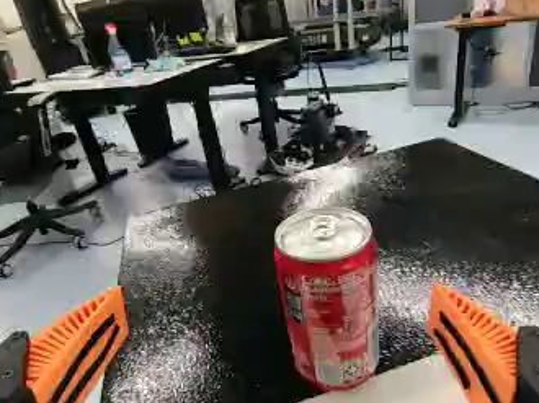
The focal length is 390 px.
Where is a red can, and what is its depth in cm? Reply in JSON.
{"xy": [324, 245], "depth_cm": 20.7}
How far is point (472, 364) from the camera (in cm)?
14.1
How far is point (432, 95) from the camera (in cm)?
337.4
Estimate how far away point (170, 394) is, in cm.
25.7
